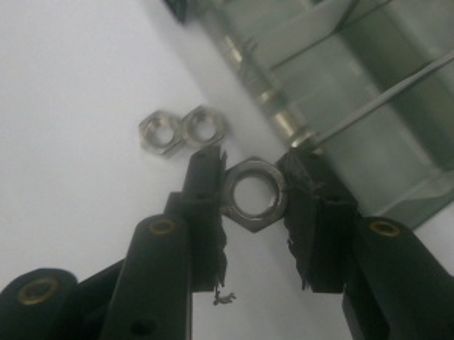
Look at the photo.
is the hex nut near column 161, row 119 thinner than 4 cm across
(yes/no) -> yes
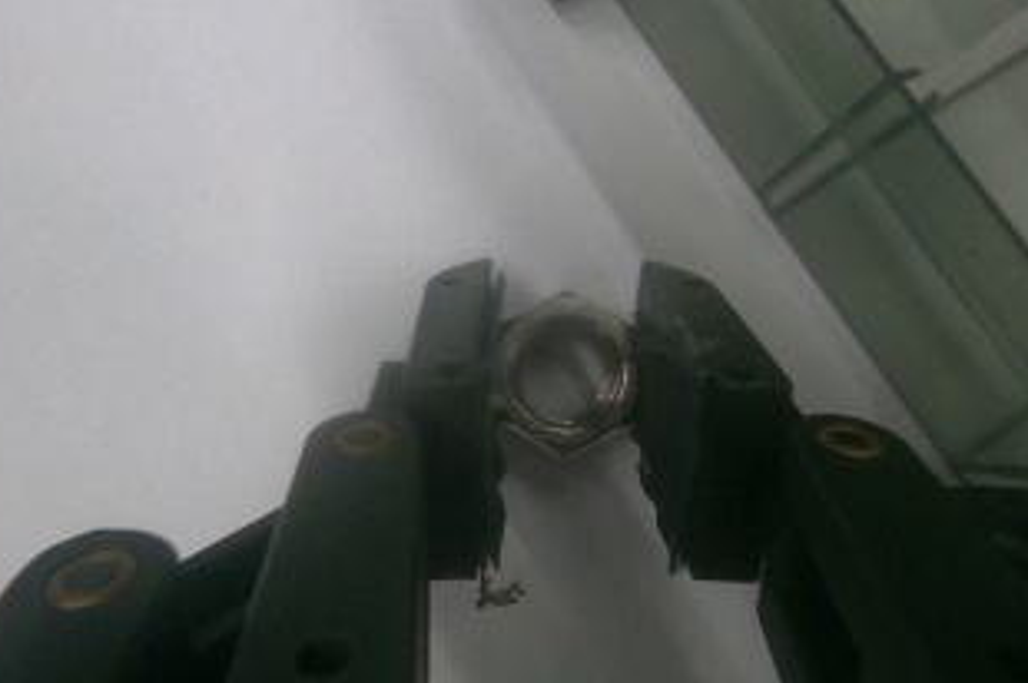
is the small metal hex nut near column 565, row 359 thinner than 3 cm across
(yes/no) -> yes
